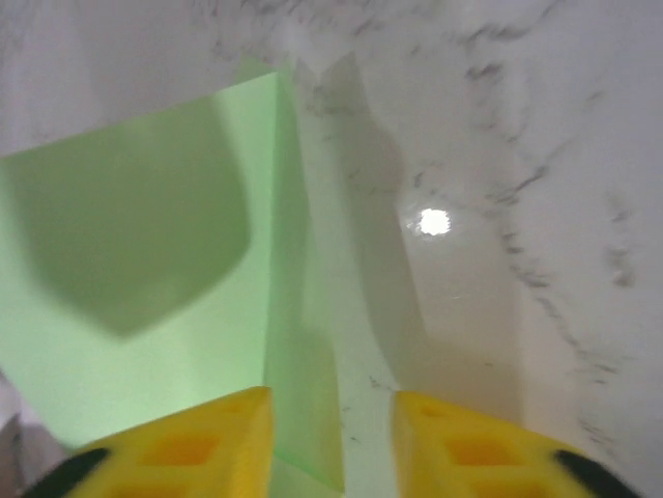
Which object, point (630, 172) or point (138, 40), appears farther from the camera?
point (138, 40)

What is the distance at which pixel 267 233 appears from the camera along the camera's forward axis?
123 mm

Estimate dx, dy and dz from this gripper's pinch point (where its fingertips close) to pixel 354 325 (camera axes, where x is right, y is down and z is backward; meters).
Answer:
(0.006, -0.017, -0.014)

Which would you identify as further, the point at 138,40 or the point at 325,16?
the point at 138,40

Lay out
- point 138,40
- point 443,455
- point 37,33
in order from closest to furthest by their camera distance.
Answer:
1. point 443,455
2. point 138,40
3. point 37,33

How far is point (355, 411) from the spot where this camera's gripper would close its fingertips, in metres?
0.018

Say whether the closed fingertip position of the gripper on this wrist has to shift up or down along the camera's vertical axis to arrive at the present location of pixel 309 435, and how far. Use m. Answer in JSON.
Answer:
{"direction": "down", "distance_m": 0.019}

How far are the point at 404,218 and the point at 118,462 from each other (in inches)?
2.79

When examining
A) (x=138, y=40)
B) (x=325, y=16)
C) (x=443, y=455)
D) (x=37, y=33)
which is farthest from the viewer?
(x=37, y=33)

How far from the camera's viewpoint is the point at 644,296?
2.51 inches

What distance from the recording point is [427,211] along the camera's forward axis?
90 mm

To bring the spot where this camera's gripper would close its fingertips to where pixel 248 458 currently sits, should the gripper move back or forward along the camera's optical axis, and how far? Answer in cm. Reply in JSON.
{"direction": "back", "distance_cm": 2.5}

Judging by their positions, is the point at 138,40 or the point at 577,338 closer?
the point at 577,338

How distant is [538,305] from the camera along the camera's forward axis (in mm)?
75

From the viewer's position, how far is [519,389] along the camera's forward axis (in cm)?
7.8

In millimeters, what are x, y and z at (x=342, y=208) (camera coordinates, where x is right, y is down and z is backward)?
(3, -12, -107)

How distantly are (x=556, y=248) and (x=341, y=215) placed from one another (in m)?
0.052

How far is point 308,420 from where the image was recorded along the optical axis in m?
0.121

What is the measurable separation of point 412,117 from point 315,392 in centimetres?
7.8

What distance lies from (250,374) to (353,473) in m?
0.047

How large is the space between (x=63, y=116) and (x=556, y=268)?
0.324 m

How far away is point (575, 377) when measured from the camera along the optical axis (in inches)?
2.81

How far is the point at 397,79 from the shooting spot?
0.093m

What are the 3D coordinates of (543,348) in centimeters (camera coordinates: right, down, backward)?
(3.9, 1.8, -7.5)

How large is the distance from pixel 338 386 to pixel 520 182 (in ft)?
0.232

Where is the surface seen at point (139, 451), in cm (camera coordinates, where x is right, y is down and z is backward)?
(-3.0, 3.1, -6.3)

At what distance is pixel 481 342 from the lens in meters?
0.083
